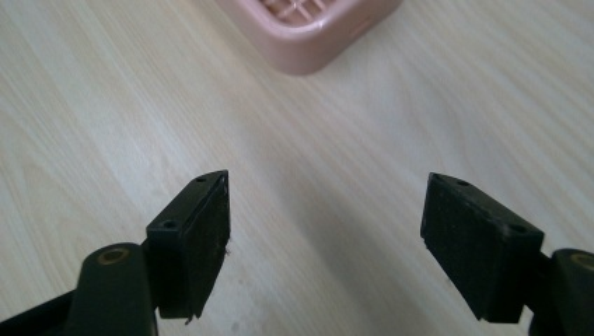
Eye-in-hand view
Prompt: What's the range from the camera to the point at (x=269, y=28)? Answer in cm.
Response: Around 13.1 cm.

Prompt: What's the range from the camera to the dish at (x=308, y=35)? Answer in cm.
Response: Around 13.0 cm.

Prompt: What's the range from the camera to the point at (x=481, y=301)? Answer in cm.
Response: Around 7.1 cm.

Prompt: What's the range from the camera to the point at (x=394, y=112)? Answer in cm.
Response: Around 15.7 cm.

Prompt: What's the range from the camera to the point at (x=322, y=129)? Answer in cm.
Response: Around 15.8 cm.

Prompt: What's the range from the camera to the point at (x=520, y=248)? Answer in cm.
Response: Around 6.3 cm.

